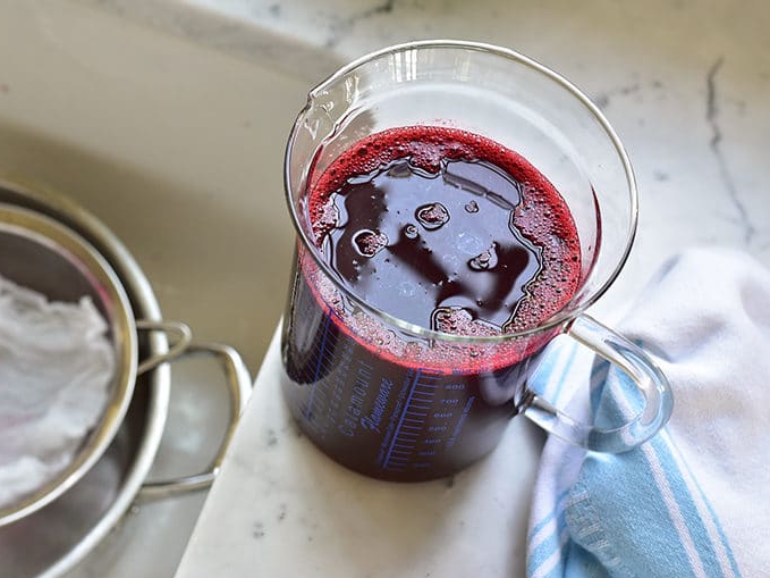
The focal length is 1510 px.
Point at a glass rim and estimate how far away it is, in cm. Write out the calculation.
Position in the image: (526, 63)
Edge pixels: (295, 120), (625, 257)
Size in the image = √((625 - 295)² + (257 - 120)²) = 357 px
Real size ≈ 12.4 cm
Distance = focal length · real size / size in the image = 1510 · 12.4 / 357 = 52.4 cm
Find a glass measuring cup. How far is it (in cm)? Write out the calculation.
Position in the image: (424, 368)
Edge pixels: (417, 477), (489, 48)
Size in the image = √((489 - 417)² + (477 - 48)²) = 435 px
Real size ≈ 15.8 cm
Distance = focal length · real size / size in the image = 1510 · 15.8 / 435 = 54.8 cm
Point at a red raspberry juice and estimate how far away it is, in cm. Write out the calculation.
Position in the image: (424, 276)
Edge pixels: (366, 474), (479, 136)
Size in the image = √((479 - 366)² + (474 - 136)²) = 356 px
Real size ≈ 12.4 cm
Distance = focal length · real size / size in the image = 1510 · 12.4 / 356 = 52.6 cm
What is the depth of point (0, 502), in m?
0.74
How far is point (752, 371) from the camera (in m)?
0.58
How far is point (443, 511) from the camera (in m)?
0.58
